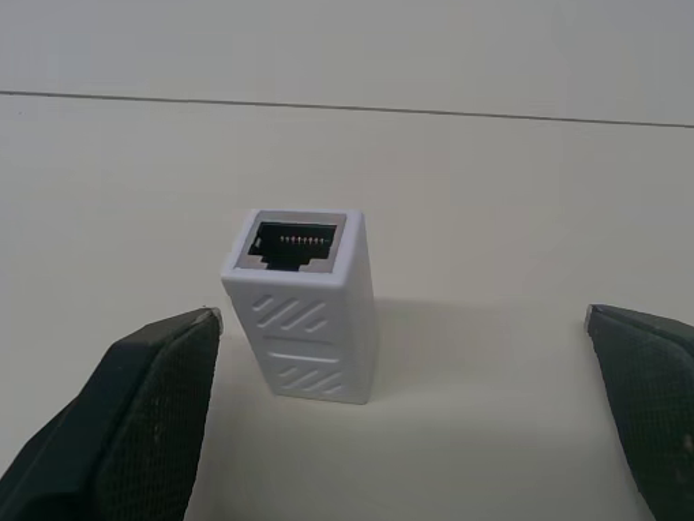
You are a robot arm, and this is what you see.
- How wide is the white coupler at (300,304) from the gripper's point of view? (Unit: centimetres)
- 2.7 centimetres.
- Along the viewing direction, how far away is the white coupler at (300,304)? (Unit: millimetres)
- 91 millimetres.
